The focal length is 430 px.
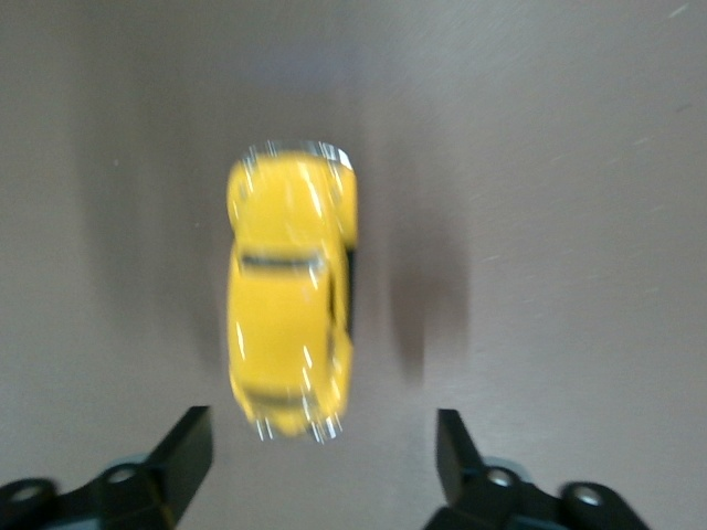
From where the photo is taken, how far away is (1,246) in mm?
180

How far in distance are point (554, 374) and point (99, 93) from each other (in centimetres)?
21.5

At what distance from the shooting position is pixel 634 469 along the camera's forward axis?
0.579ft

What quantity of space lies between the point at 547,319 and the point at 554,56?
10.0 cm

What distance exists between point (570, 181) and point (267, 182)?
11.3 centimetres

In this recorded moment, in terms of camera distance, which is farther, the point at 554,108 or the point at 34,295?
the point at 34,295

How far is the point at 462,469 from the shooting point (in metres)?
0.12

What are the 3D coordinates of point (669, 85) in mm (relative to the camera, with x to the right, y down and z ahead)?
(115, -67, 156)

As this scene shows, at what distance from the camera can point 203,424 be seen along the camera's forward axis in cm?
14.3

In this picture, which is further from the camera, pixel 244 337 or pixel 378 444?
pixel 378 444

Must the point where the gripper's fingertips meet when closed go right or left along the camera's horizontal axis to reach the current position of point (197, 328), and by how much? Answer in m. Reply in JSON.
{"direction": "left", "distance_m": 0.056}

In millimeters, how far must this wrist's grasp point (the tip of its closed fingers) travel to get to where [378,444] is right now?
31

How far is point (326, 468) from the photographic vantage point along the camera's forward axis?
0.605 ft

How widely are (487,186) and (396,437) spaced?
0.11 m

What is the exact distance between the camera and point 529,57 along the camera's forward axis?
15.7 cm

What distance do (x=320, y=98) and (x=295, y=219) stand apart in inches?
2.24

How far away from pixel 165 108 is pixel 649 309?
8.15 inches

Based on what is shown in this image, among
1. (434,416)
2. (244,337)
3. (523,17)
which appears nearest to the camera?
(244,337)

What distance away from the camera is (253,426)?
7.24 inches

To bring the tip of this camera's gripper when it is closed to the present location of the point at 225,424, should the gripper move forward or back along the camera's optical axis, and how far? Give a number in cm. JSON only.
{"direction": "forward", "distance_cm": 2.1}

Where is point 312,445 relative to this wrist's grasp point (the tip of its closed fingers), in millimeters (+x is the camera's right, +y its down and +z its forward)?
(-8, 17, 19)

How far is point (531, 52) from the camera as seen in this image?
0.516ft

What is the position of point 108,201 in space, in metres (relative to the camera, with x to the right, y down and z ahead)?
(-0.102, -0.027, 0.174)

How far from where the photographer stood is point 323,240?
0.449ft

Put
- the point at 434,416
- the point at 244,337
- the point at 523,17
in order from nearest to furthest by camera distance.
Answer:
the point at 244,337 → the point at 523,17 → the point at 434,416

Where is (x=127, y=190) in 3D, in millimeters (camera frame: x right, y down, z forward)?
(-93, -31, 173)

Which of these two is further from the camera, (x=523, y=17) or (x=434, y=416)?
(x=434, y=416)
